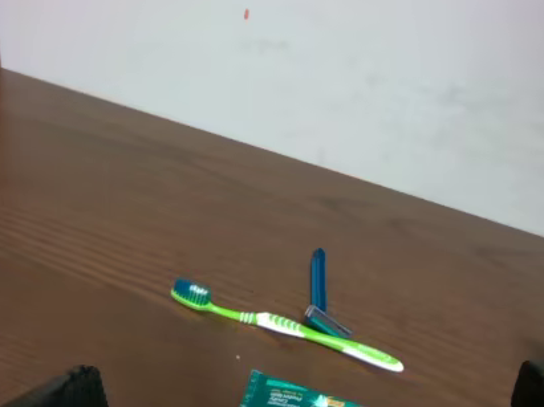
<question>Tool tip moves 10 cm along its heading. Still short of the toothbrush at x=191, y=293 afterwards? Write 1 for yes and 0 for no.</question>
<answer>1</answer>
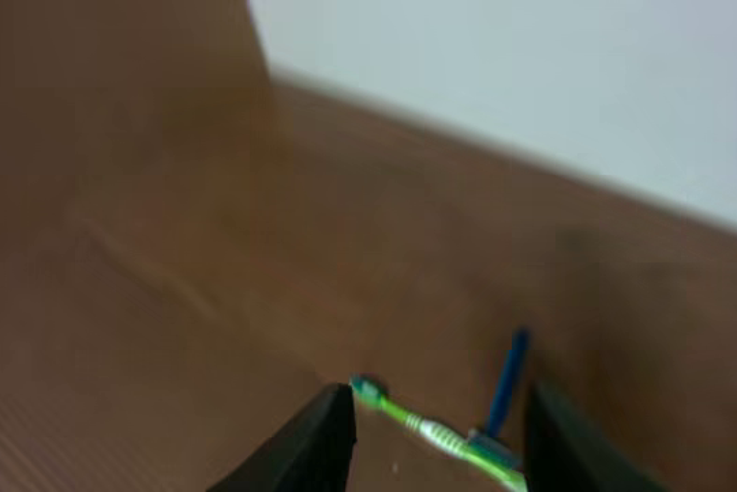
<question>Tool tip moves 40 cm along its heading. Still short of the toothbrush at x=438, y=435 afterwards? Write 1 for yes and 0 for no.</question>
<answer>0</answer>
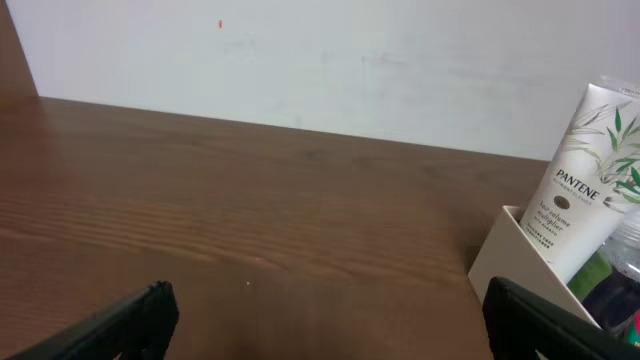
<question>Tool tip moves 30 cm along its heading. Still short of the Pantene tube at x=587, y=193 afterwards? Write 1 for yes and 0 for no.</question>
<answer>0</answer>
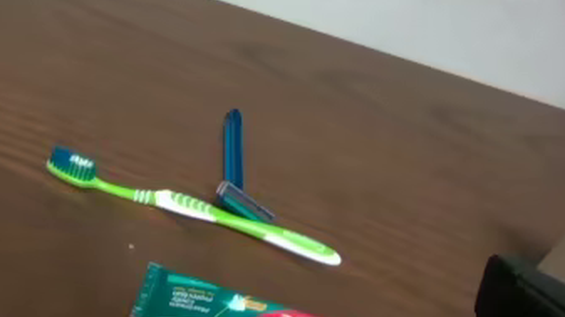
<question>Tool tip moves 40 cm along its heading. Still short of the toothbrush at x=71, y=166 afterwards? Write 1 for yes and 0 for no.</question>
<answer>0</answer>
